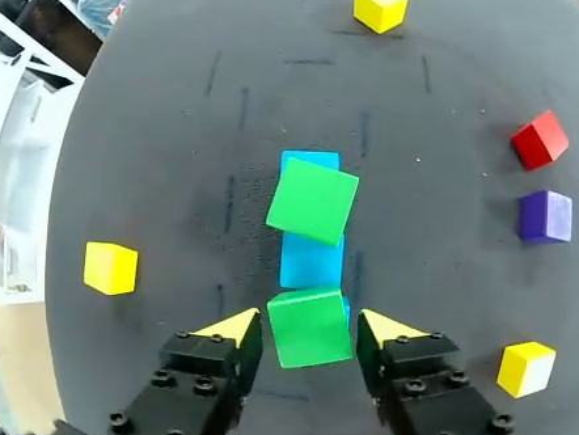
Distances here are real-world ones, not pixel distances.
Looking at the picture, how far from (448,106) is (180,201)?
200 millimetres

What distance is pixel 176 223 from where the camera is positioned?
18.0 cm

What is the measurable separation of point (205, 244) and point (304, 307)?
0.318 feet

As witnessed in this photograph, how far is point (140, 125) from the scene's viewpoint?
0.195 metres

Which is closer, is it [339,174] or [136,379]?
[339,174]

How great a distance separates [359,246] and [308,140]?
74mm

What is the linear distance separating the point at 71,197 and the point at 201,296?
16.7 centimetres

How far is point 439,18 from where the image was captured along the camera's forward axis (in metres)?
0.168

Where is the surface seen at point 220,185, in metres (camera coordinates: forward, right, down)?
(0.177, -0.045, -0.021)

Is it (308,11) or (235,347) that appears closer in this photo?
(235,347)

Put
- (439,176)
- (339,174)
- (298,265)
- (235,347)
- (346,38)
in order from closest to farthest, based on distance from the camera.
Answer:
(235,347) → (339,174) → (298,265) → (439,176) → (346,38)

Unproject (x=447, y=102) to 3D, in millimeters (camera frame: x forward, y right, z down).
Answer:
(160, 111, -81)

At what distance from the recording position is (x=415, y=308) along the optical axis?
0.491 feet

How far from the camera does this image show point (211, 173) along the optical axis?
0.180 metres

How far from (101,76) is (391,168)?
29.6 centimetres

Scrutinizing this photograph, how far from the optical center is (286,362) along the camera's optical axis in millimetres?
101

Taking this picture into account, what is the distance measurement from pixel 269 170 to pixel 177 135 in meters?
0.079

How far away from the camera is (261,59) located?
0.185 meters

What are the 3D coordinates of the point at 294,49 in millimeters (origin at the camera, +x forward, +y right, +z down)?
(182, 2, -128)

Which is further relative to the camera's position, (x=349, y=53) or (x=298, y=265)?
(x=349, y=53)

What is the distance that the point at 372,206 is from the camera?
0.529 ft

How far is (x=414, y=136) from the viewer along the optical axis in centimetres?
16.2

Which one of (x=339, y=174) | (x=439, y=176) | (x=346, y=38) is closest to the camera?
(x=339, y=174)
